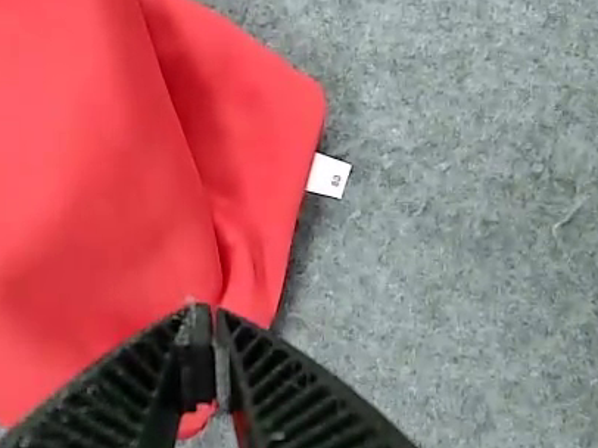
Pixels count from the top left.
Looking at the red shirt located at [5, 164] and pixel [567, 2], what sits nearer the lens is the red shirt located at [5, 164].
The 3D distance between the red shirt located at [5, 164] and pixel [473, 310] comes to 7.8 inches.
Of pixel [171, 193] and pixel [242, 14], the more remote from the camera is pixel [242, 14].
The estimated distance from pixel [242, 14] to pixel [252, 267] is 4.4 inches.
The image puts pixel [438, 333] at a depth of 11.5 inches.
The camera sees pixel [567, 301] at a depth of 11.6 inches.
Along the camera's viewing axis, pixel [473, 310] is 11.5 inches out.
